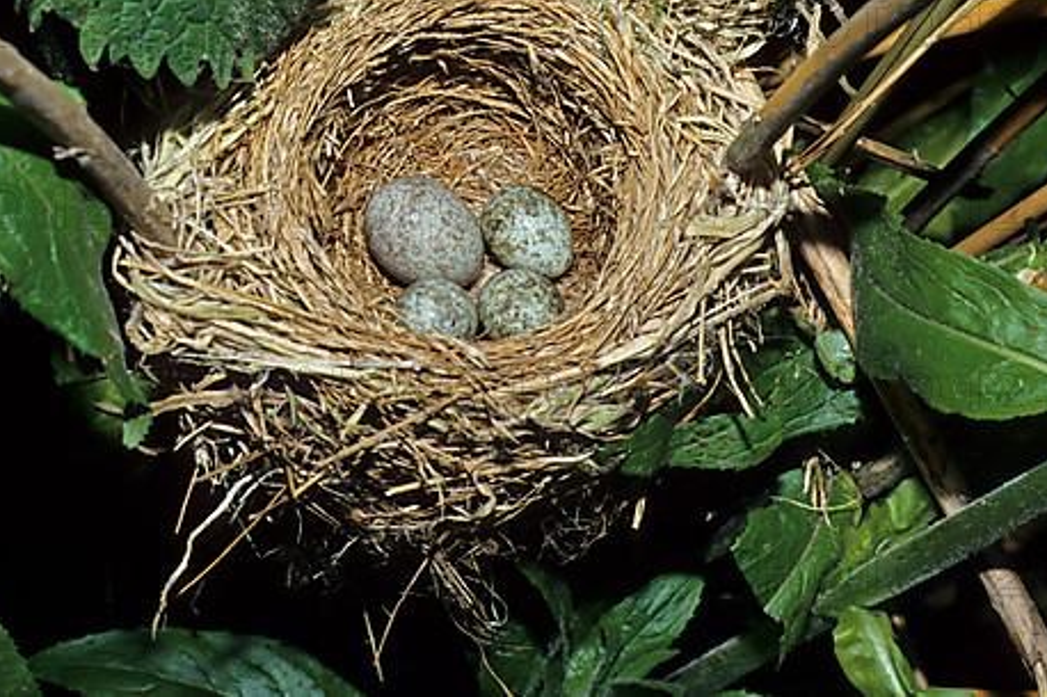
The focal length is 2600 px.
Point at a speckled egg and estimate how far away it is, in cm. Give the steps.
Location: (424, 231)
Opposite edges: (369, 202), (481, 266)
Size in pixels = √((481 - 369)² + (266 - 202)²) = 129 px
Real size ≈ 2.5 cm
Distance from the camera = focal length · real size / size in pixels = 2600 · 2.5 / 129 = 50.4 cm
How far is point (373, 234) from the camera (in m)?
0.511
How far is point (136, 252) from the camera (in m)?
0.426
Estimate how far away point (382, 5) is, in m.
0.457
